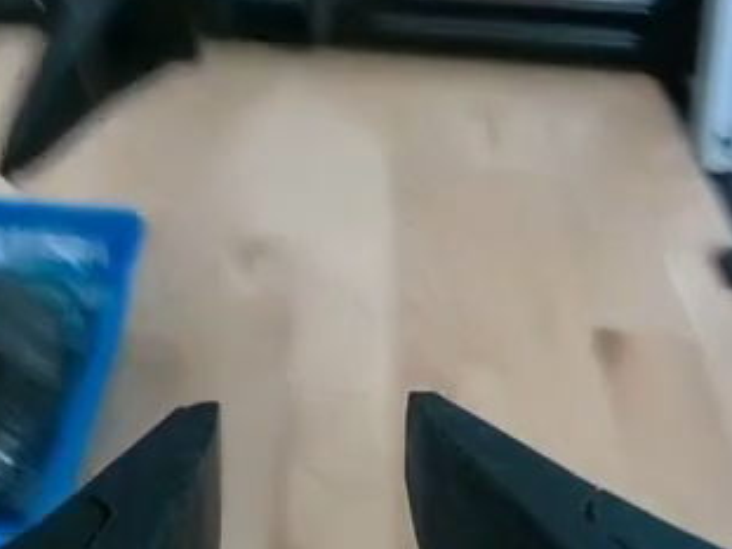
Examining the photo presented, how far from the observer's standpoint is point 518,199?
1.455 feet

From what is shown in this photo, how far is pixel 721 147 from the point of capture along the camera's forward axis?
48.9 centimetres

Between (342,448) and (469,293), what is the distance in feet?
0.37

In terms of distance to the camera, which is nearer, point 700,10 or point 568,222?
point 568,222

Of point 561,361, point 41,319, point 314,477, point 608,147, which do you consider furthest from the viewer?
point 608,147

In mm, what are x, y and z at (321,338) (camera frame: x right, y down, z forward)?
(-22, 29, 350)

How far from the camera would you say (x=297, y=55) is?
53.7 centimetres

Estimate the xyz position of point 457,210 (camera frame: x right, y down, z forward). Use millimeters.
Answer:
(48, -34, 430)

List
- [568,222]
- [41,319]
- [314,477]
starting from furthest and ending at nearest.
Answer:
[568,222], [314,477], [41,319]

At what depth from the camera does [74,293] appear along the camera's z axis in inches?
11.37

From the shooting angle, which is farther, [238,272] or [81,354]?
[238,272]

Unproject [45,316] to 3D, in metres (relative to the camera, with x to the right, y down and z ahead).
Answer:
(-0.119, 0.016, 0.268)

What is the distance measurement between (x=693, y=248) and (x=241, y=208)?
0.780 feet

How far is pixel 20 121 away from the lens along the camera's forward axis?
196mm

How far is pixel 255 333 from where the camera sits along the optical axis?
34.7cm

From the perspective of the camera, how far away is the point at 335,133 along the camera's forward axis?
471 mm

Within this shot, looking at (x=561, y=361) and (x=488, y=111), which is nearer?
(x=561, y=361)

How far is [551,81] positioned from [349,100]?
0.14 metres

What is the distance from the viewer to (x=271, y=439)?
30.7 cm

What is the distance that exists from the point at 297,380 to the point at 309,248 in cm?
8.6

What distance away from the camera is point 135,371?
32.2 centimetres

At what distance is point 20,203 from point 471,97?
0.31 m

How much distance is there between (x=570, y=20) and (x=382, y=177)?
22.8 centimetres
